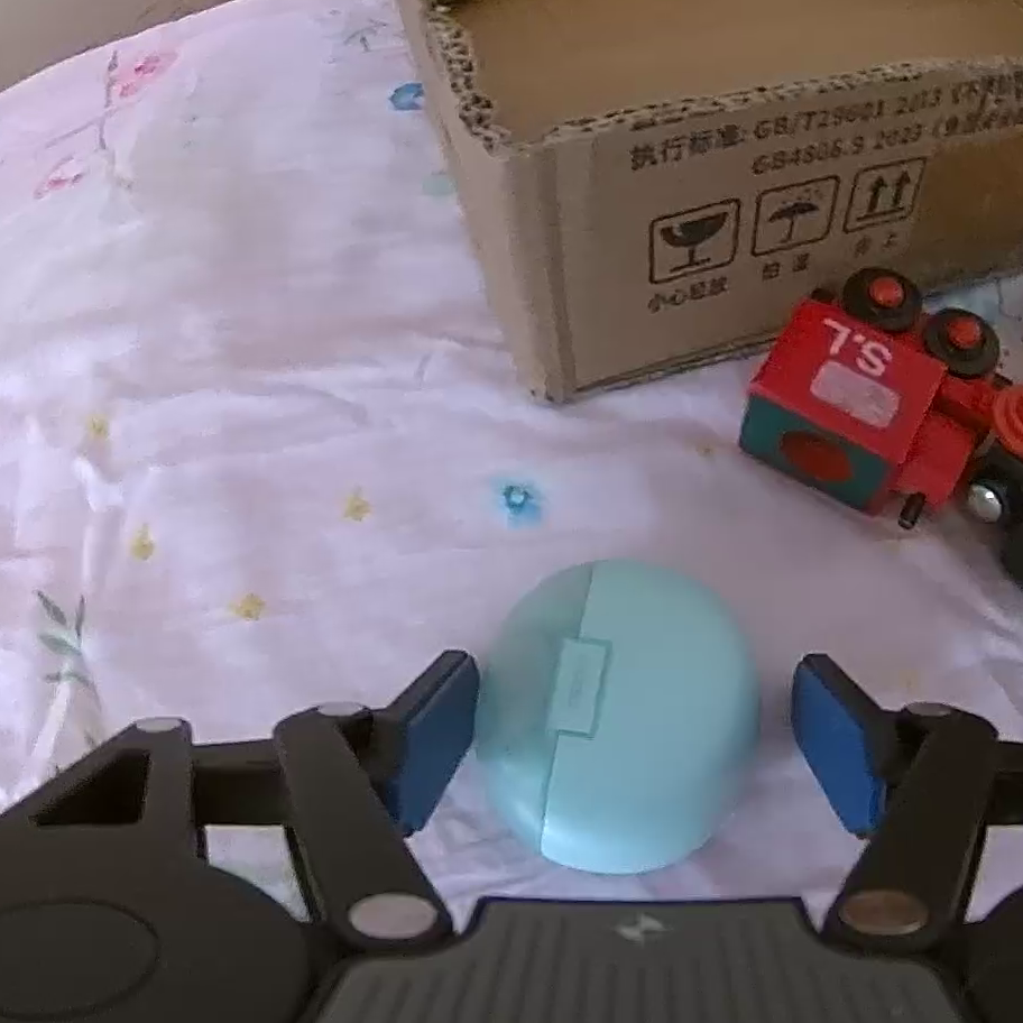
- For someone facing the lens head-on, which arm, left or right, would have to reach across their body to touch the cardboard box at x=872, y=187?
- Right
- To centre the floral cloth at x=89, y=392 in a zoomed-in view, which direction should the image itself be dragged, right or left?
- Right
